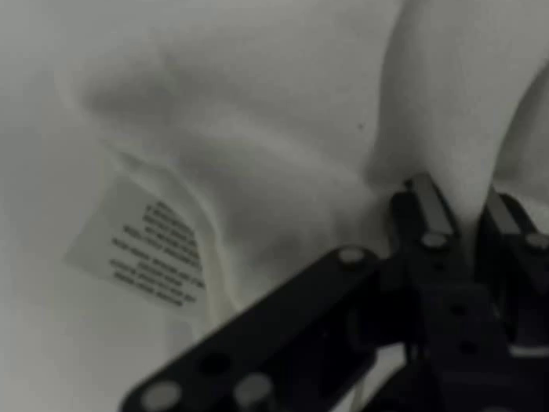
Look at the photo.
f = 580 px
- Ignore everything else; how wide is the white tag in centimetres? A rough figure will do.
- 4 cm
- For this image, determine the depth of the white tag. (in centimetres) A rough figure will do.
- 17 cm
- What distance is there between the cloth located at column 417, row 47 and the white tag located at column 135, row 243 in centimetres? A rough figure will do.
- 10 cm
